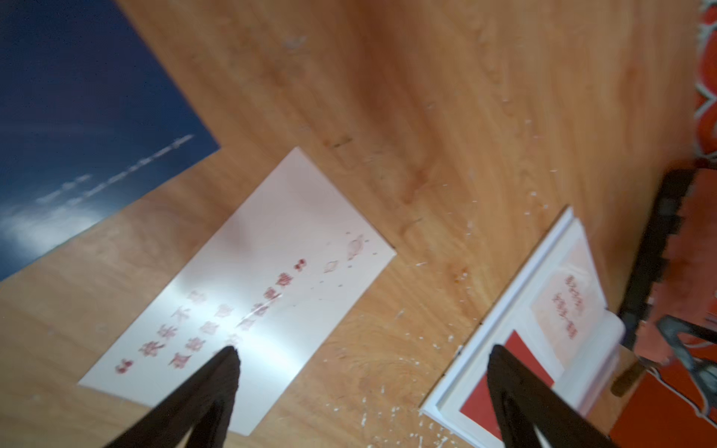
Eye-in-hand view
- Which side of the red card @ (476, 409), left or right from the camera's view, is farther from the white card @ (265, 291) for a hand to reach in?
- right
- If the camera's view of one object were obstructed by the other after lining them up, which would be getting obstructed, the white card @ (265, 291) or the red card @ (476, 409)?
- the red card
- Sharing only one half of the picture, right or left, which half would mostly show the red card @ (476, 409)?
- right
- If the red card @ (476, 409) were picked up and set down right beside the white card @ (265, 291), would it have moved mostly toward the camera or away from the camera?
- toward the camera
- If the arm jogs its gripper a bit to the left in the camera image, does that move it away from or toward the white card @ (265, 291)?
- toward
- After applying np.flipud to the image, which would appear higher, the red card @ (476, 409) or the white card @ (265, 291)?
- the red card
